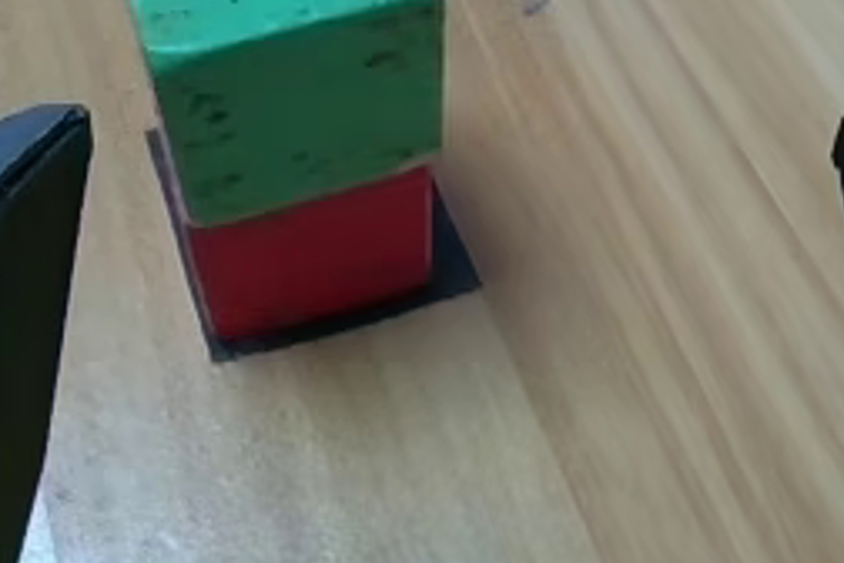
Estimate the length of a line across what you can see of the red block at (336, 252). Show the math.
Real span ≈ 4.0 cm
Edges: (197, 287), (431, 229)
Apparent span = √((431 - 197)² + (287 - 229)²) = 241 px
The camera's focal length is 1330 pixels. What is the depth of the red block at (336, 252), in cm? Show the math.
Distance = focal length · real span / apparent span = 1330 · 4.0 / 241 = 22.1 cm
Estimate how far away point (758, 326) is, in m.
0.228
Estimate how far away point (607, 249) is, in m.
0.239
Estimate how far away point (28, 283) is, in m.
0.107
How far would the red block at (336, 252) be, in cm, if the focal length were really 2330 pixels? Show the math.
Distance = focal length · real span / apparent span = 2330 · 4.0 / 241 = 38.7 cm
